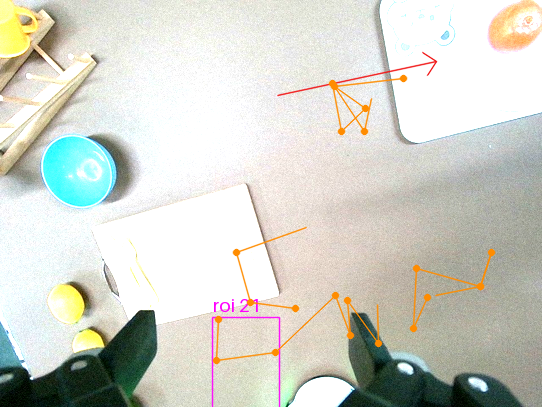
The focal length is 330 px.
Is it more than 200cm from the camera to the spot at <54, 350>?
no
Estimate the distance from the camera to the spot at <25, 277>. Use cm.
70.8
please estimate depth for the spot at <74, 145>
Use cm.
61.4
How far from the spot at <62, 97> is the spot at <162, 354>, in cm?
56.7
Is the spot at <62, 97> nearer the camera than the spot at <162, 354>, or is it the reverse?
spot at <62, 97>
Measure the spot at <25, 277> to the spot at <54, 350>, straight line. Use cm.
18.1
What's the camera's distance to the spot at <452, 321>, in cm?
68.1
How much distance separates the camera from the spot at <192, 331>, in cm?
71.4
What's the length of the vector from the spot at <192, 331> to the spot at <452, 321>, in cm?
55.3
